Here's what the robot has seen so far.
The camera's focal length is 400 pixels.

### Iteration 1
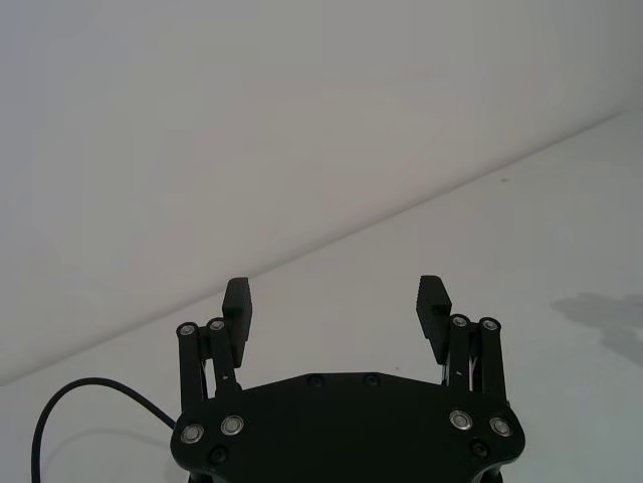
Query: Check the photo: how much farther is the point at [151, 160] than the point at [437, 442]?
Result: about 29.0 centimetres

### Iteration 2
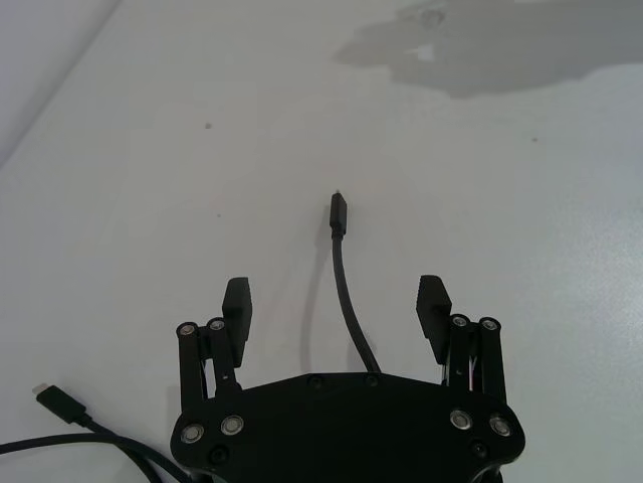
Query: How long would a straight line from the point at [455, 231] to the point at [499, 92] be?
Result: about 11.4 centimetres

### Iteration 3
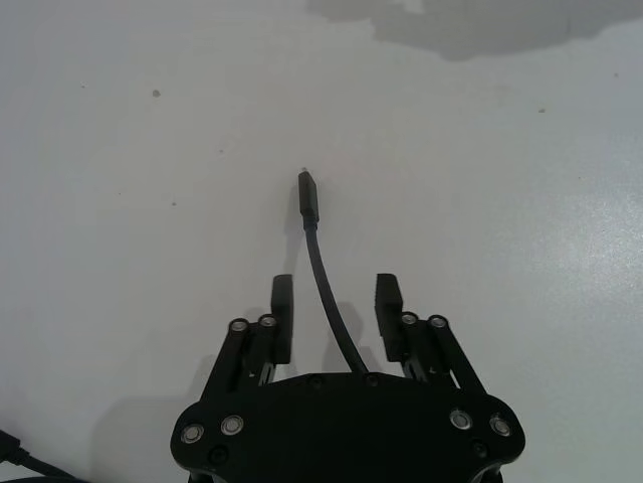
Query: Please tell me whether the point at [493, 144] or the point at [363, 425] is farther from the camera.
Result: the point at [493, 144]
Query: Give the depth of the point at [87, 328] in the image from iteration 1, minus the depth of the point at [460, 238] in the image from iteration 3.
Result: 20.2 centimetres
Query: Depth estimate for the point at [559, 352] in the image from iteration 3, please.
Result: about 20.0 centimetres
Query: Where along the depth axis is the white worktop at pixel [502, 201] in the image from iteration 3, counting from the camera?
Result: about 22.1 centimetres
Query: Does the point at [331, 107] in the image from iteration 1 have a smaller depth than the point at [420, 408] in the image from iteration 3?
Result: no
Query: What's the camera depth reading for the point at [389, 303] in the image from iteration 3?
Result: about 15.5 centimetres
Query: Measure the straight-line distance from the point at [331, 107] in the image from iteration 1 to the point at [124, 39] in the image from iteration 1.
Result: about 21.2 centimetres
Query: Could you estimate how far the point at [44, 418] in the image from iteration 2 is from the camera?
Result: about 28.0 centimetres
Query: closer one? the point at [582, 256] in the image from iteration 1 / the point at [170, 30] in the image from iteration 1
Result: the point at [170, 30] in the image from iteration 1
